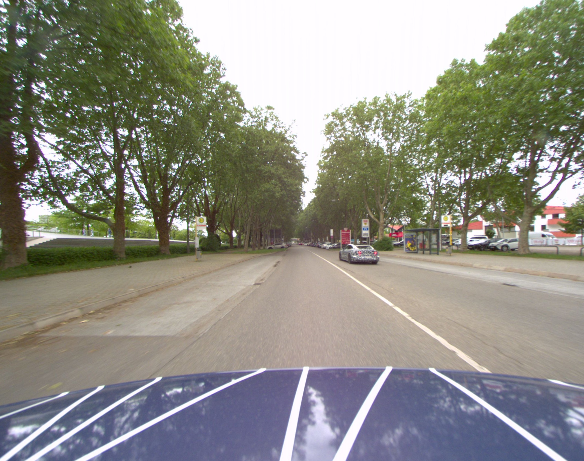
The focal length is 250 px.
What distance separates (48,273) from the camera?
1270cm

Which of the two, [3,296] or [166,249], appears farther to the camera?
[166,249]

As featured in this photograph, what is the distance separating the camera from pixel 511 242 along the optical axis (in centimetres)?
2598

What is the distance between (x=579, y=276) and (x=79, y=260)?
25.7 meters

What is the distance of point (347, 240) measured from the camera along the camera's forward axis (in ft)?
147

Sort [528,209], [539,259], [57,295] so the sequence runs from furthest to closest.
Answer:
1. [528,209]
2. [539,259]
3. [57,295]

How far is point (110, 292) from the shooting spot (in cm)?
818

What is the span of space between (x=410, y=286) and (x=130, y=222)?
103 feet

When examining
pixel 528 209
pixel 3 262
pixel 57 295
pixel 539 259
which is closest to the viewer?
pixel 57 295

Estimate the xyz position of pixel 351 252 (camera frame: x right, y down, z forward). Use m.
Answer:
(4.08, 1.48, 16.30)

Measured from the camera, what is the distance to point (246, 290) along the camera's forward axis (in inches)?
358

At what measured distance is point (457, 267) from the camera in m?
13.5

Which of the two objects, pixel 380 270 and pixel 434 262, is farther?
pixel 434 262

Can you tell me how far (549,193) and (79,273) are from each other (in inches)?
1304

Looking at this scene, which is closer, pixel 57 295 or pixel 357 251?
pixel 57 295

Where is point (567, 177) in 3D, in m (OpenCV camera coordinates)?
(22.08, -4.21, 18.57)

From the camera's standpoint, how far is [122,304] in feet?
23.1

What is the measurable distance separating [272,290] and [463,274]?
920 cm

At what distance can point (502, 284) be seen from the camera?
862 centimetres

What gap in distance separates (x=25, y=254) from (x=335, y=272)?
15064mm

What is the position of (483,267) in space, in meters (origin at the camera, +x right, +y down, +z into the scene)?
(10.55, 2.06, 12.76)

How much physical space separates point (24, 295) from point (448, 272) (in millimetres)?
16409

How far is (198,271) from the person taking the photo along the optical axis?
1358 centimetres
